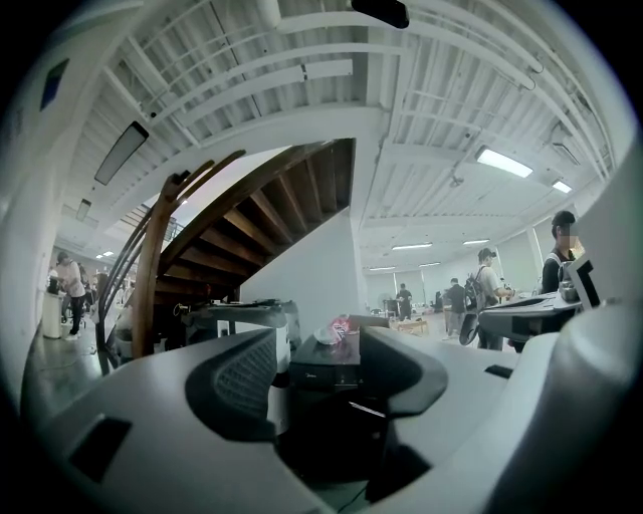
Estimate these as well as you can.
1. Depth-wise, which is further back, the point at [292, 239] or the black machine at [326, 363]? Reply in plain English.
I think the point at [292, 239].
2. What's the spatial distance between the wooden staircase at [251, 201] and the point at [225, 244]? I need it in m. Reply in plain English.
I get 0.59 metres.
